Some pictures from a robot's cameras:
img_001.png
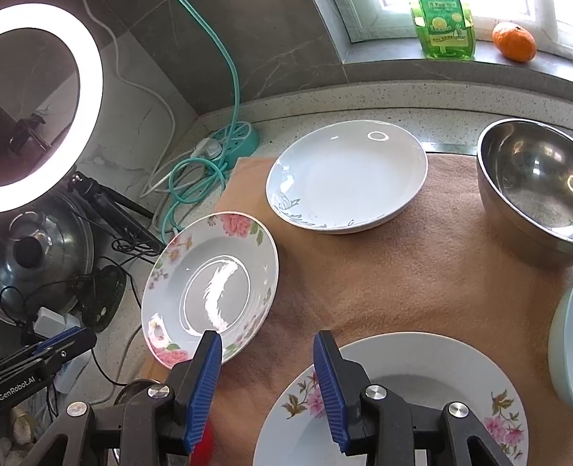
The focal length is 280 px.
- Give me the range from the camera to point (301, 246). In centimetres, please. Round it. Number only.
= 29
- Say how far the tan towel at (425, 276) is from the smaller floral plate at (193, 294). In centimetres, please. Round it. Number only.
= 25
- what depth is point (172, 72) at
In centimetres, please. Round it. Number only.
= 50
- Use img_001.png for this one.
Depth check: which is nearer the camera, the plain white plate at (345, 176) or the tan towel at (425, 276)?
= tan towel
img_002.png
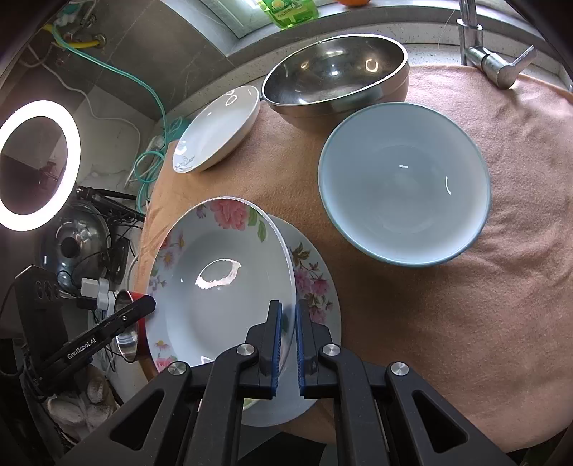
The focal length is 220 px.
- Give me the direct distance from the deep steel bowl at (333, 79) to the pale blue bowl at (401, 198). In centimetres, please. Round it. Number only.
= 15
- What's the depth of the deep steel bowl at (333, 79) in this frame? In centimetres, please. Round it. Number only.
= 18
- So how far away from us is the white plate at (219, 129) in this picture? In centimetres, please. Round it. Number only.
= 32
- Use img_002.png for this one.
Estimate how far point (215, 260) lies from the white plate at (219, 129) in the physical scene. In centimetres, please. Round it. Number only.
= 26
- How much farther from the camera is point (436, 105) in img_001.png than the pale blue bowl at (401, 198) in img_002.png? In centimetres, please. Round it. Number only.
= 24
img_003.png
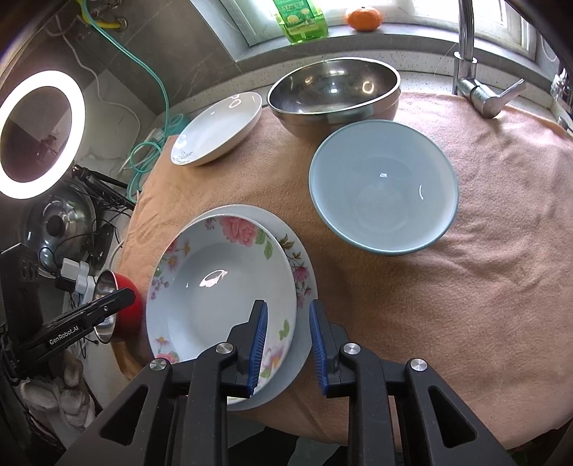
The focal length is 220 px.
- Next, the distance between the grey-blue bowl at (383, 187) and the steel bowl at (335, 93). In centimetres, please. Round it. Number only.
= 15
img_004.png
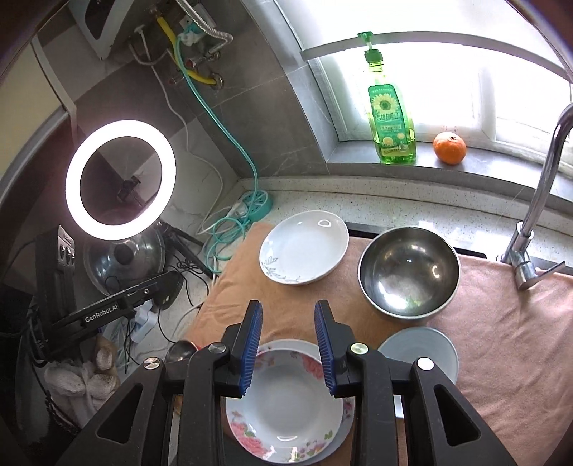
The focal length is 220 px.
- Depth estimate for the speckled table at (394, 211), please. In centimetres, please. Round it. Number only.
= 45
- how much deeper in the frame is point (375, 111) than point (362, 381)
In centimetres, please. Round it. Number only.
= 27
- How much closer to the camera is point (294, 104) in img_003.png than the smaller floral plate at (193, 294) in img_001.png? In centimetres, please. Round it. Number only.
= 9
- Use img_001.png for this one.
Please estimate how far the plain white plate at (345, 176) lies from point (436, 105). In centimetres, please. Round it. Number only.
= 23
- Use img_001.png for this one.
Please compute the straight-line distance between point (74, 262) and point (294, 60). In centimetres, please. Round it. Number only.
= 58
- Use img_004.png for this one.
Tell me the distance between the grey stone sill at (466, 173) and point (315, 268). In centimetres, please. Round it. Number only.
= 37
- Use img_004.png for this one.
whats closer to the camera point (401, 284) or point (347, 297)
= point (401, 284)
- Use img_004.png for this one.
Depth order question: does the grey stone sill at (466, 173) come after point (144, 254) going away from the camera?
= No
